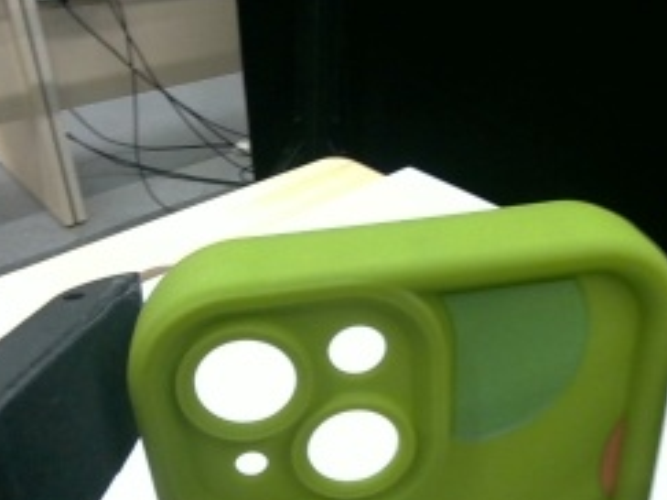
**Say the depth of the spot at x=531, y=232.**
about 7.9 cm

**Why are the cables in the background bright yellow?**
They aren't yellow; the cables in the background are dark.

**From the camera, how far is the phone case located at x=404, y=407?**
about 8.0 cm

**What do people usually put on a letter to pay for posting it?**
A postage stamp

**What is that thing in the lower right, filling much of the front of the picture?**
It's a green phone case with openings for the cameras.

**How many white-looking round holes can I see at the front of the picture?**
There are four of them, two larger and two smaller.

